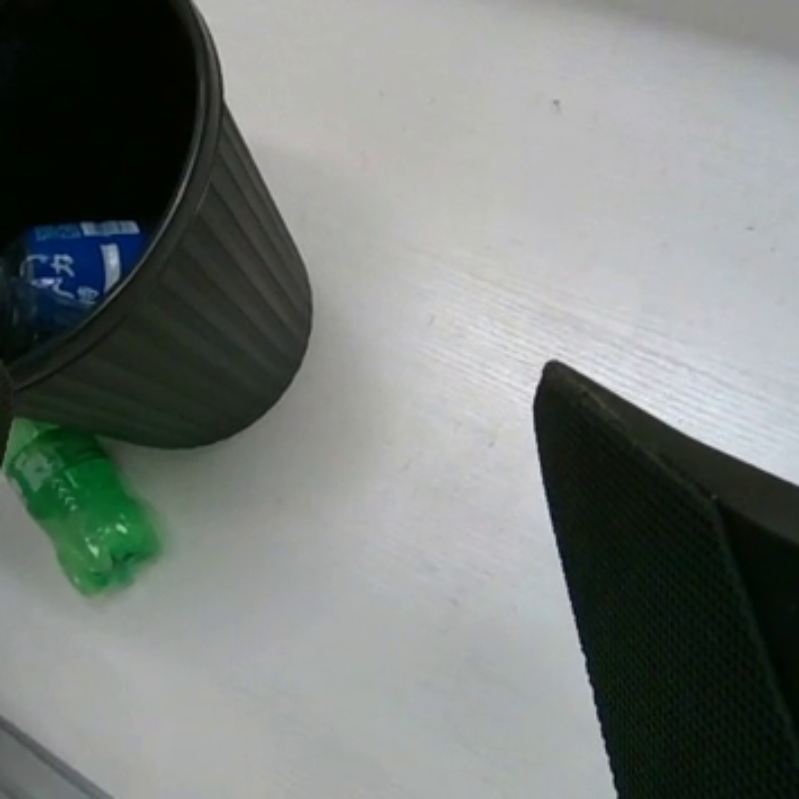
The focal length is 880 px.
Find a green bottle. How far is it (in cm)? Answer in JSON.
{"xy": [68, 485], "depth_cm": 55.3}
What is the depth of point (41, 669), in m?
0.570
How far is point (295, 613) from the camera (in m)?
0.541
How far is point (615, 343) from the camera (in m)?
0.549
